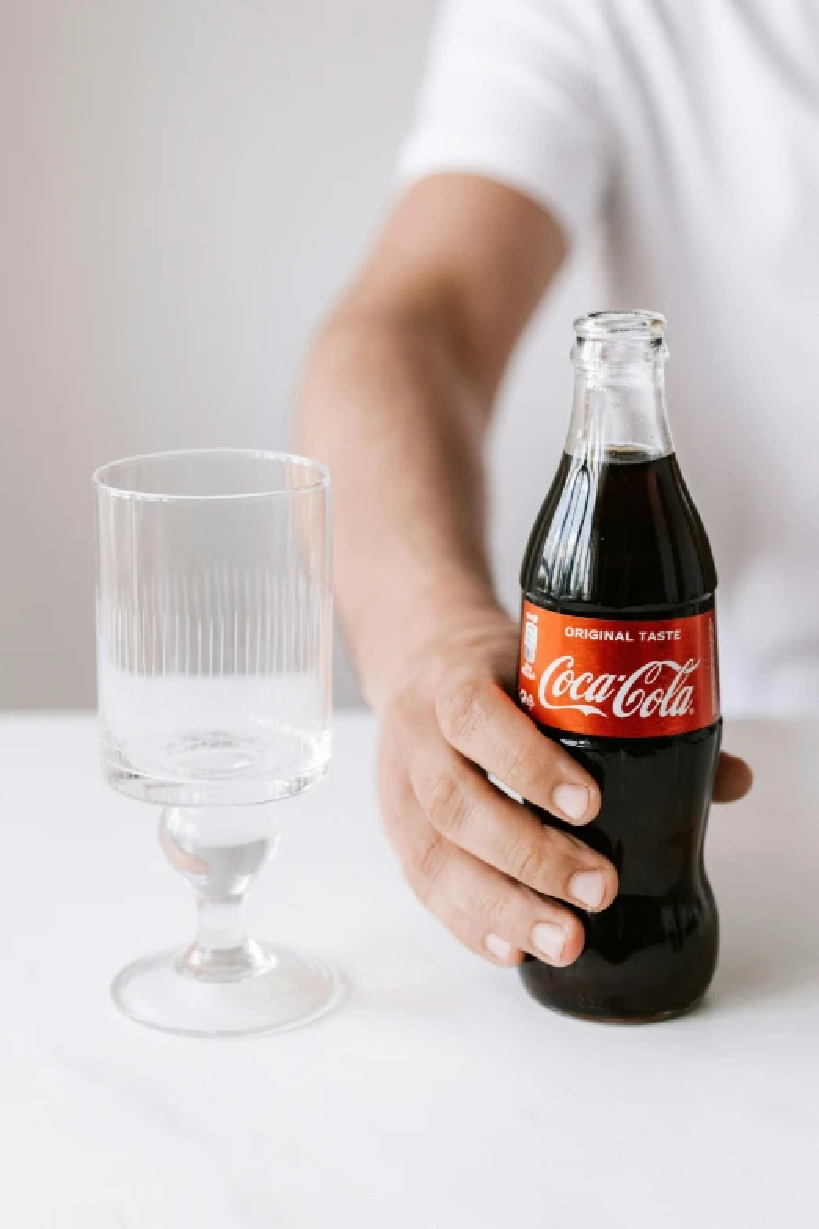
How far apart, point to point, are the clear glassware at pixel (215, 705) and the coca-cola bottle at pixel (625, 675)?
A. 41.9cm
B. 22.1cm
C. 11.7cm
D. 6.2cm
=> C.
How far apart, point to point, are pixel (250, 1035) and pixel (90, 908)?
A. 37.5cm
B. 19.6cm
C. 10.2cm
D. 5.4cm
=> C.
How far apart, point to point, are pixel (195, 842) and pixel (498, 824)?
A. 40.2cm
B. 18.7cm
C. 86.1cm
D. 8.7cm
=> D.
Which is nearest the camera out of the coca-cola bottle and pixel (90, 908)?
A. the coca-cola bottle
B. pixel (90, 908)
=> A.
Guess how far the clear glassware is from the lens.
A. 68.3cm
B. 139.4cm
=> A.
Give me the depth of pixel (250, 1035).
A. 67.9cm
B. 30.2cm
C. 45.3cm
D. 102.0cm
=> A.
